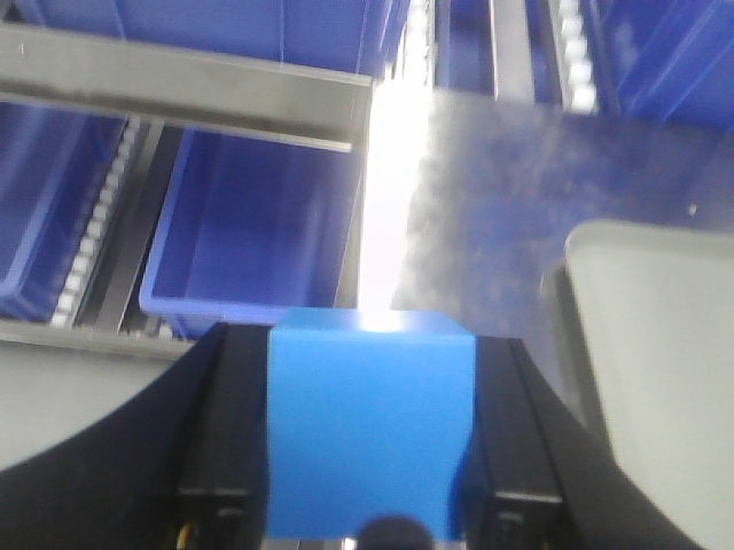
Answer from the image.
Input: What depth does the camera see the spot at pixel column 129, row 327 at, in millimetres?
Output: Around 903 mm.
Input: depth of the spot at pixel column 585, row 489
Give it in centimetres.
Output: The camera is 7.5 cm from the spot at pixel column 585, row 489.
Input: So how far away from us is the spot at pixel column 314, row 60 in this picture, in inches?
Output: Estimated at 19.2 in.
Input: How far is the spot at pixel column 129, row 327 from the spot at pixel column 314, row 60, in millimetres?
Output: It comes to 600 mm.
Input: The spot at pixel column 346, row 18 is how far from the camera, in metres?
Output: It's 0.442 m away.
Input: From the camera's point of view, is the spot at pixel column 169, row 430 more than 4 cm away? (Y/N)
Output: Y.
